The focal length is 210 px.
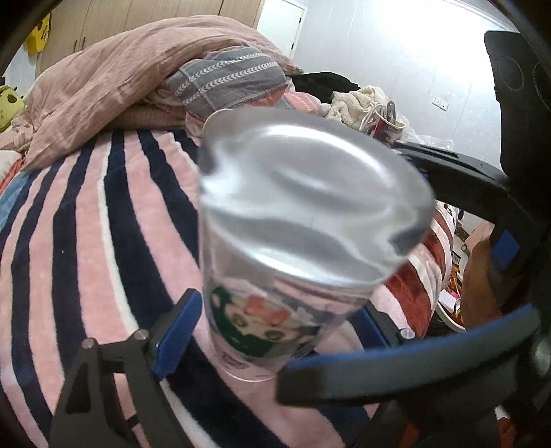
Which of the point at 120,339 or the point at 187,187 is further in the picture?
the point at 187,187

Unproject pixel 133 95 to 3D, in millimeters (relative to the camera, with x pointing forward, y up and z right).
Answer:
(299, 294, -301)

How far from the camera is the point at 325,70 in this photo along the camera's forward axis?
6.889 ft

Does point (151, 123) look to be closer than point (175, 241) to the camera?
No

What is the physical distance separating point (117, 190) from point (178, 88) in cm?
28.5

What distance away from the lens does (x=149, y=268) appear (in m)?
0.147

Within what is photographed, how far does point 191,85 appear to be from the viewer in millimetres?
326

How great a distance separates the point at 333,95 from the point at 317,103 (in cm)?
15.1

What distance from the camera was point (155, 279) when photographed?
0.142 m

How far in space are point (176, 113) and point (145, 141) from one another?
126mm

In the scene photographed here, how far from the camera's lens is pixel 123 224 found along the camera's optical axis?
0.169 m

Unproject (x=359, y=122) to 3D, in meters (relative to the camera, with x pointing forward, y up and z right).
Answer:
(0.636, 0.395, 0.300)

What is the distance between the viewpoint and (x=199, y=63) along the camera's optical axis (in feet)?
1.047

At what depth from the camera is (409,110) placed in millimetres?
1540

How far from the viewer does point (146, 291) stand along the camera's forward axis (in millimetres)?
133

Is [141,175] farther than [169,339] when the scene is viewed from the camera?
Yes

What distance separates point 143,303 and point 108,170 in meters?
0.238
